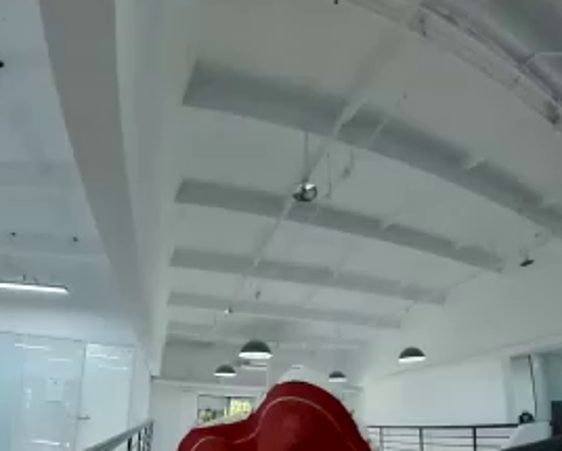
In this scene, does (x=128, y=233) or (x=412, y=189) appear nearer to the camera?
(x=128, y=233)

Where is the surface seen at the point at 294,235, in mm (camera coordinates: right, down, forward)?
(201, 147, 4682)

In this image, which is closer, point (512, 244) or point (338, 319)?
point (512, 244)

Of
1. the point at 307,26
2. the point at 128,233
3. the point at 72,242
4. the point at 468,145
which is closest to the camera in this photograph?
the point at 128,233

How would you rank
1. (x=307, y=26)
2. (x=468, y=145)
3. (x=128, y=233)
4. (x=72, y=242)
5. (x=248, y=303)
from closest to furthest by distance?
1. (x=128, y=233)
2. (x=307, y=26)
3. (x=468, y=145)
4. (x=72, y=242)
5. (x=248, y=303)

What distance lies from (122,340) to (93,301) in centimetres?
94.4

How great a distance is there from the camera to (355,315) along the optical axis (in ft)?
21.925

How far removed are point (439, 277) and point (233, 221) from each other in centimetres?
404.6

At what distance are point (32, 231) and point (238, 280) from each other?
3.547 meters

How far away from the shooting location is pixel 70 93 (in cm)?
93.9

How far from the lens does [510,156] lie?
3.185 m

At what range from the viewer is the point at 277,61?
2.525m

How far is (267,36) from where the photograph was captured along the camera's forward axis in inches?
92.55

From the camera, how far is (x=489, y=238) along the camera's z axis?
4.664 meters

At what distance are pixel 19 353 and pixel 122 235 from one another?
485.6 centimetres

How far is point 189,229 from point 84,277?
8.387 feet

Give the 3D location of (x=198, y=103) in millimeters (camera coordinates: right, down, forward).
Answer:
(-642, -1005, 2561)

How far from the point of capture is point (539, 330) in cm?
434.5

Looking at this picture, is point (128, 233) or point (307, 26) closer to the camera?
point (128, 233)

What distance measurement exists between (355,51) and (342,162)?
1269 millimetres

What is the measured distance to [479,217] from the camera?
4.252 metres

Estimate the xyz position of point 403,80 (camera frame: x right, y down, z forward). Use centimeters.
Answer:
(100.5, -122.6, 261.8)

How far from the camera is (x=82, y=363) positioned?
4.492 metres
